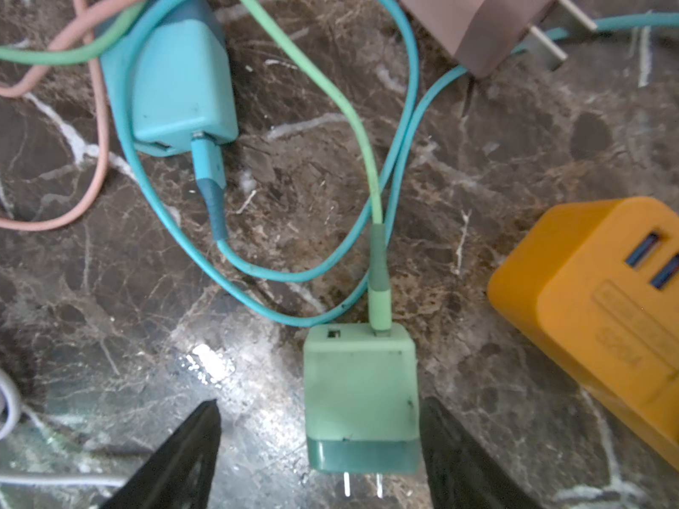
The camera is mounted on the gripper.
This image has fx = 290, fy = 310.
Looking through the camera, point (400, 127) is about 11.5 centimeters away.
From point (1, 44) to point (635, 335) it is 27.4 centimeters.
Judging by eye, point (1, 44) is 12.0 centimeters from the camera.
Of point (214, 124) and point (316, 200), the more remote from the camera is point (316, 200).
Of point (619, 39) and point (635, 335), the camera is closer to point (635, 335).
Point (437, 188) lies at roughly 12.1 centimeters from the camera.
